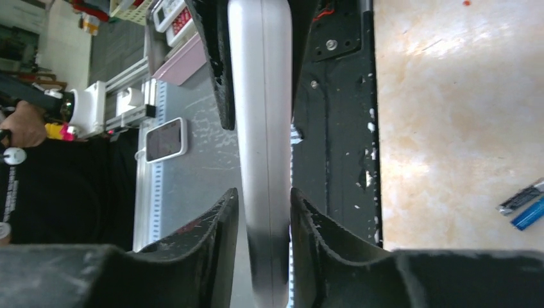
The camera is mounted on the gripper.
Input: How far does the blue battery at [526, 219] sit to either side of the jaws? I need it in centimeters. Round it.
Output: It comes to 21 cm to the right.
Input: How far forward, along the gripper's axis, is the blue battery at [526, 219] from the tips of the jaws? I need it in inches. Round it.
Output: Roughly 1 in ahead of the tips.
